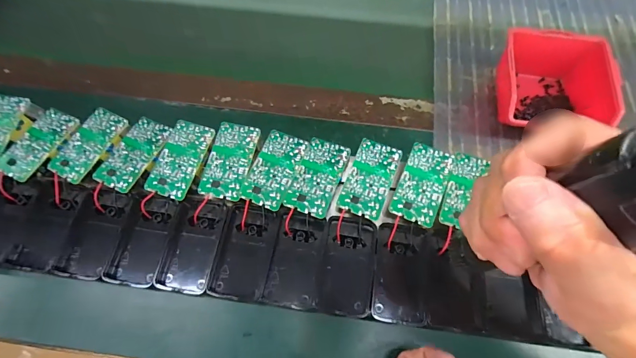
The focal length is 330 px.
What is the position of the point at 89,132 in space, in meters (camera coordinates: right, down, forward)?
(-0.218, -0.045, 0.318)

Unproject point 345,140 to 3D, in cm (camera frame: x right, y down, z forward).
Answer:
(3.3, -4.6, 40.3)

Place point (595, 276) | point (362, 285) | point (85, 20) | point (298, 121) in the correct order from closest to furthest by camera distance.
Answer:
point (595, 276) < point (362, 285) < point (298, 121) < point (85, 20)

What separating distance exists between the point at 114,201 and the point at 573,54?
20.38 inches

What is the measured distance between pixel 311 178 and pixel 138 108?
206 mm

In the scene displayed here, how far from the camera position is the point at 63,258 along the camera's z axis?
28.8 centimetres

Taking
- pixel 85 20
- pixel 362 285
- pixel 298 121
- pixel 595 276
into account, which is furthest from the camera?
pixel 85 20

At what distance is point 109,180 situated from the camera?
297 millimetres

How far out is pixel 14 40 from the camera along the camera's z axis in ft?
1.40

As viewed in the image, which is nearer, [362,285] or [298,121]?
[362,285]

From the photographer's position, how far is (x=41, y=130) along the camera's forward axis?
0.32 m

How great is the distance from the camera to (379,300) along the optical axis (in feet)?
0.94

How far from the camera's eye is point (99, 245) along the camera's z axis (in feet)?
0.97

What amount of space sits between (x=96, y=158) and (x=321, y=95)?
0.860 ft

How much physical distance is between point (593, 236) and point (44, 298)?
45.4 centimetres

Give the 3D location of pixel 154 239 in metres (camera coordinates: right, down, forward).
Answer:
(-0.150, 0.055, 0.303)

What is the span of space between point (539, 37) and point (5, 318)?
2.111 ft

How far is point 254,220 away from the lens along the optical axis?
0.31 meters

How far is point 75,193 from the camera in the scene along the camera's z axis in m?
0.31

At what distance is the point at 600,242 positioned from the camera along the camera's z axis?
11.2 centimetres

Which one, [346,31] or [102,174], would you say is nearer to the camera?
[102,174]

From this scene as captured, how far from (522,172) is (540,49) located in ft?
1.08

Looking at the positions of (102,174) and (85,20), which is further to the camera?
(85,20)
